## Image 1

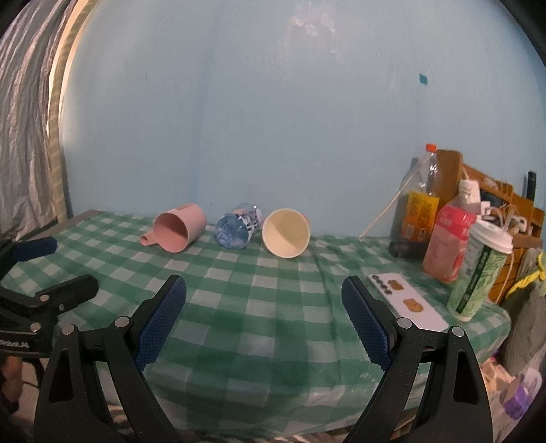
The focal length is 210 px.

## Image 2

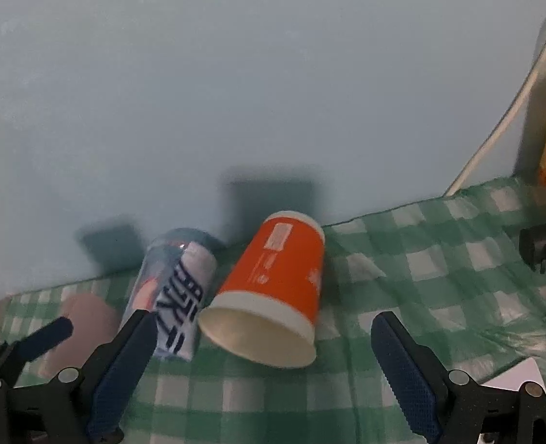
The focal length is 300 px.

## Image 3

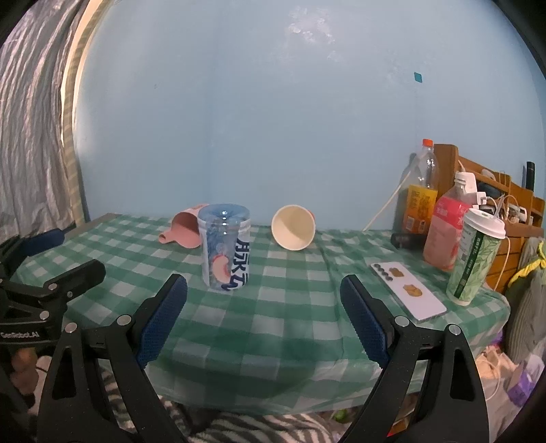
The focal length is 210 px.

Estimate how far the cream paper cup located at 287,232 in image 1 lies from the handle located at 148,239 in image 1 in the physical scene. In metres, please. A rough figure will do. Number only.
0.27
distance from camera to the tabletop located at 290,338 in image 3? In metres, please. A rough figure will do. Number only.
0.20
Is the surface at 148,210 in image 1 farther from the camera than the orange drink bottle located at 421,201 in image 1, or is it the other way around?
surface at 148,210 in image 1
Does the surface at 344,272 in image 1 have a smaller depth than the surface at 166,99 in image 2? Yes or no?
no
